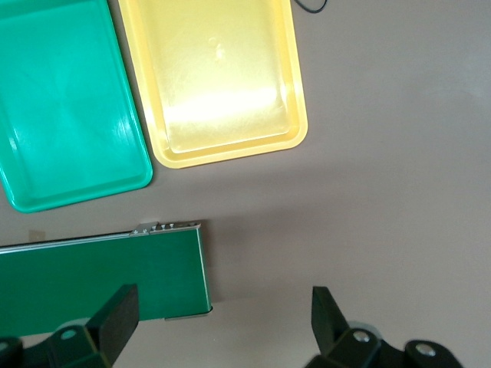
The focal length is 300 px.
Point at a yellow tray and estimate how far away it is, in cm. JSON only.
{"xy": [217, 68], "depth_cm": 50.6}
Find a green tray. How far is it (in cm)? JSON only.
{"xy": [72, 143], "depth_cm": 51.5}
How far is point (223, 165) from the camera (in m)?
0.533
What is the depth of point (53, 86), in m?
0.499
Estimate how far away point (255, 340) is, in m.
0.594
